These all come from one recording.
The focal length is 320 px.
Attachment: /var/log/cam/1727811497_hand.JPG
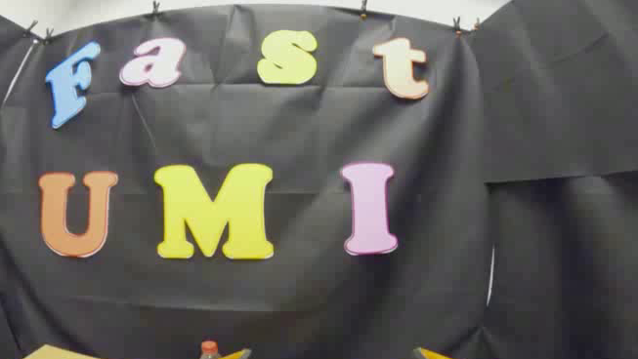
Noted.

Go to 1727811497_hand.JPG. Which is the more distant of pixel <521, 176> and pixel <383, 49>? pixel <383, 49>
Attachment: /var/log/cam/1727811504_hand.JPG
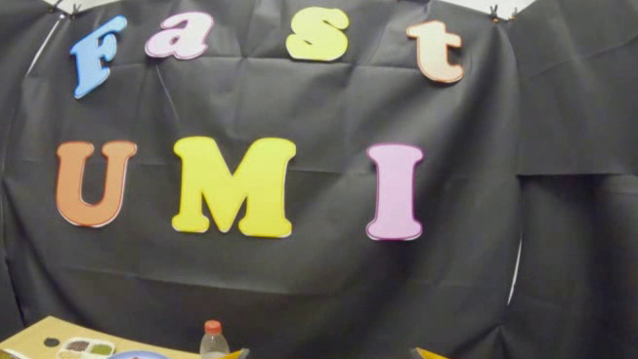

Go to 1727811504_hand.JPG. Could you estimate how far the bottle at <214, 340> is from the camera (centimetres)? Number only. 49.8
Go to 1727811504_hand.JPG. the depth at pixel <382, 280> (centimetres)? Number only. 86.1
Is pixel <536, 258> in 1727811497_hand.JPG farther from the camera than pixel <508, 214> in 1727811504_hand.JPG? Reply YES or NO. NO
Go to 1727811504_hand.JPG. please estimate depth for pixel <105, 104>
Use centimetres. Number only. 85.8
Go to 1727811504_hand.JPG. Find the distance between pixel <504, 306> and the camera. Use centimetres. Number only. 80.1
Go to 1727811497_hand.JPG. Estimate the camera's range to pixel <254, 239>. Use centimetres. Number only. 88.0
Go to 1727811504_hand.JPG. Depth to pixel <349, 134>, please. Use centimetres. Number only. 88.9
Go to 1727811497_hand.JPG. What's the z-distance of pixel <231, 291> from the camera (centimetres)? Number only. 84.3
